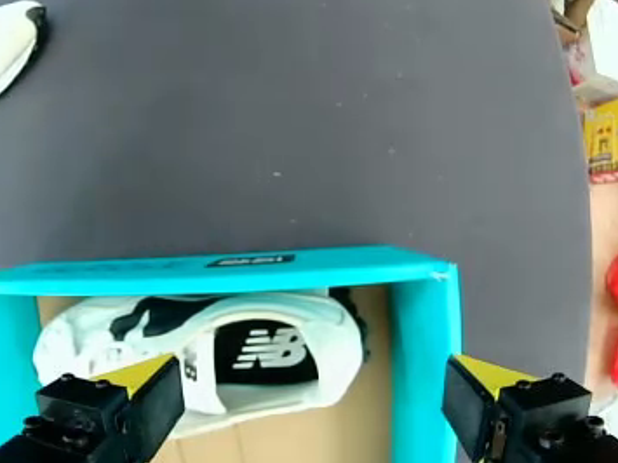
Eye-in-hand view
- Check if pixel 296,277 is closer to camera than pixel 392,82. (Y/N)
- Y
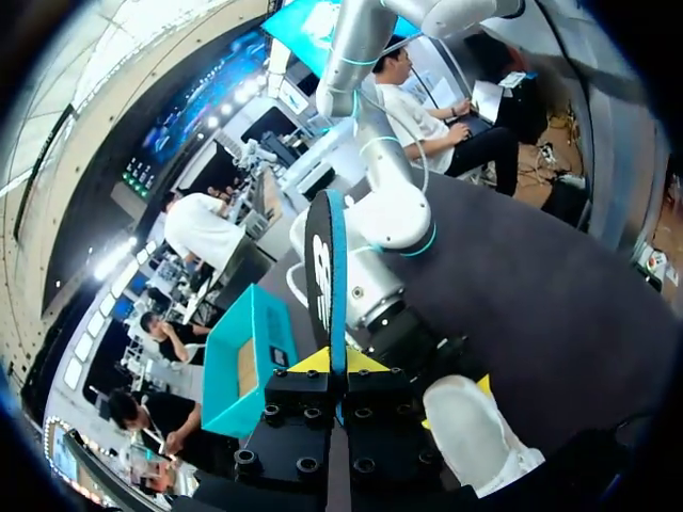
- Check if pixel 473,357 is closer to camera than pixel 374,111. (Y/N)
- Y
